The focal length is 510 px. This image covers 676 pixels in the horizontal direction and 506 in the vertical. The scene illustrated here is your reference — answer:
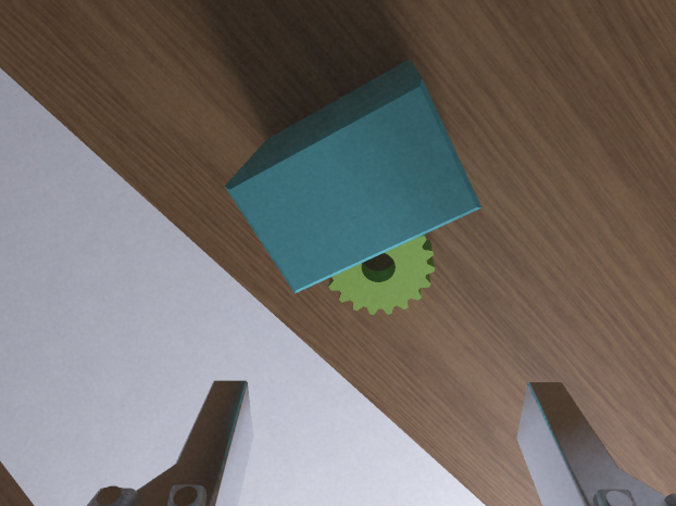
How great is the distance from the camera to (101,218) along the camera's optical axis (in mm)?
216

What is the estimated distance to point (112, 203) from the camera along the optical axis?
21.2cm

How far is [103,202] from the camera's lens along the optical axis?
0.213m

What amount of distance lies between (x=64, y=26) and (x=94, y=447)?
20.8 centimetres

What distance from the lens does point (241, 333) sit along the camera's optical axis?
0.772 ft

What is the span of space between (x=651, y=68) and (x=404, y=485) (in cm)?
21.9

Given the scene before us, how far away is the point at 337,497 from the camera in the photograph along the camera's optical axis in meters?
0.276

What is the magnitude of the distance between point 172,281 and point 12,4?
0.384 feet

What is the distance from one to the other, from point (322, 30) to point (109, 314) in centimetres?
15.6

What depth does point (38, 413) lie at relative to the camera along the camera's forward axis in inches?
10.48

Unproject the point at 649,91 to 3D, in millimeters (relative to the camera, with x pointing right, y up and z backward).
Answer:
(107, 56, -178)

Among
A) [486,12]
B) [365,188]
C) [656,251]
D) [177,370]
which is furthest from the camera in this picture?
[177,370]

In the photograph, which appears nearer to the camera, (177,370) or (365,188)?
(365,188)

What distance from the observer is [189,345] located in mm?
240

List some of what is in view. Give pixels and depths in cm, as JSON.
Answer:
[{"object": "gear", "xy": [388, 280], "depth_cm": 20.5}, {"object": "block", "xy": [353, 179], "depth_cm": 13.7}]

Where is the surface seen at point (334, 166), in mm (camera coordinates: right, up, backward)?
(-1, 23, -135)

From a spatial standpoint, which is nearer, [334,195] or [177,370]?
[334,195]

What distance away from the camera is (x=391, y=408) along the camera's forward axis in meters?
0.245
